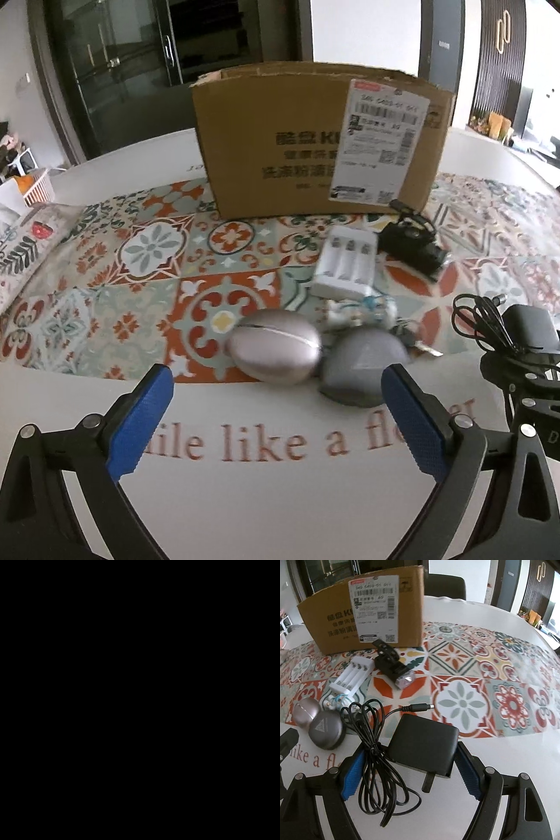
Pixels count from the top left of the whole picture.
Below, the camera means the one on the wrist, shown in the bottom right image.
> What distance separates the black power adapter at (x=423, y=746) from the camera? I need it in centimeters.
9.3 cm.
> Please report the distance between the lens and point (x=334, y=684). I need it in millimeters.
176 mm.
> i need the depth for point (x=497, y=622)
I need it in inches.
13.5 in.
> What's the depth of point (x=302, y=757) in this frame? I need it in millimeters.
129 mm.
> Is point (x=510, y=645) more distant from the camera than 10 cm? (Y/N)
Y.
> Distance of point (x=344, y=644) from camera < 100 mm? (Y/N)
N.
